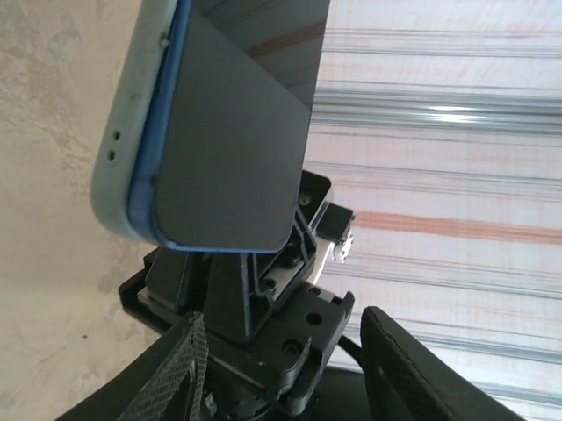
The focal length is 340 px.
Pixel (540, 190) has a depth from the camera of 69.4 centimeters.
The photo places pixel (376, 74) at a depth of 68.2 centimeters.
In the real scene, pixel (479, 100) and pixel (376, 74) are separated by 22.8 centimeters, point to point.
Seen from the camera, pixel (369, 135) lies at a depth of 76.7 centimeters.
